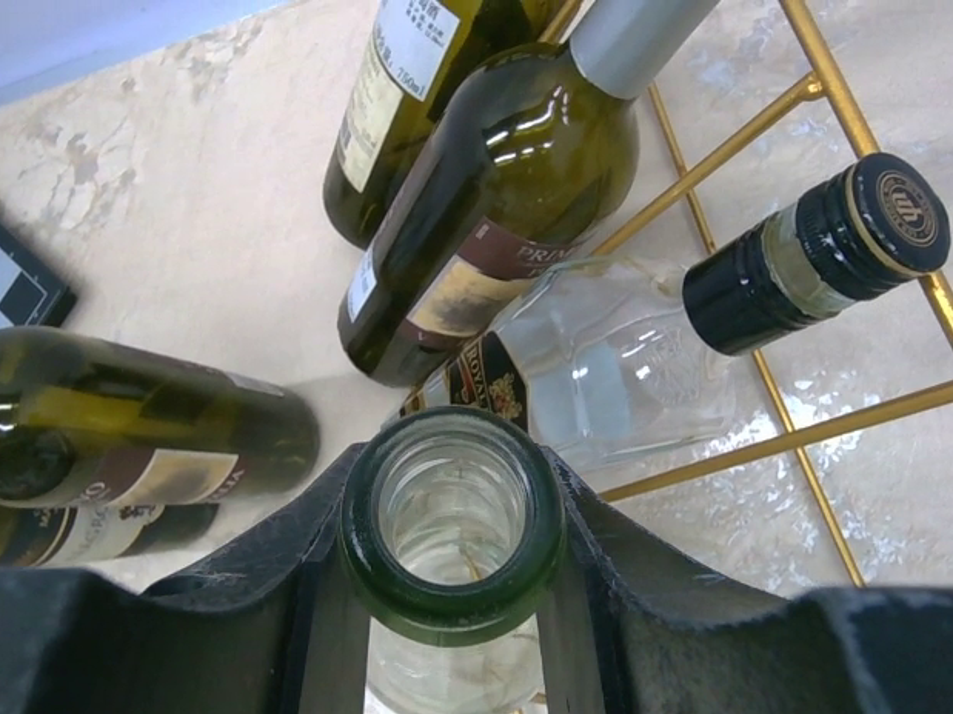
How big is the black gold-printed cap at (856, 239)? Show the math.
Actual size ≈ 3.1 cm
Opposite edges: (814, 267), (933, 192)
Size in pixels = √((933 - 814)² + (267 - 192)²) = 141 px
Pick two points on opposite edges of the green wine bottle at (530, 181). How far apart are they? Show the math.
Actual size ≈ 6.9 cm
Opposite edges: (437, 127), (598, 221)
Size in pixels = √((598 - 437)² + (221 - 127)²) = 186 px
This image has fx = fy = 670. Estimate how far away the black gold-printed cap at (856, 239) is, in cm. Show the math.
Distance = focal length · actual size / size in pixels = 670 · 3.1 / 141 = 14.7 cm
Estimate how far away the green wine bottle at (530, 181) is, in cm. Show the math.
Distance = focal length · actual size / size in pixels = 670 · 6.9 / 186 = 24.9 cm
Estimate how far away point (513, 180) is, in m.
0.234
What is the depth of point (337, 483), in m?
0.121
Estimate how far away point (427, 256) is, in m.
0.276
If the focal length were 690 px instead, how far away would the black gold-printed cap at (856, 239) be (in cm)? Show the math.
Distance = focal length · actual size / size in pixels = 690 · 3.1 / 141 = 15.2 cm
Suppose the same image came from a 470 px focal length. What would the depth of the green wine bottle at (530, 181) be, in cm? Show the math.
Distance = focal length · actual size / size in pixels = 470 · 6.9 / 186 = 17.4 cm
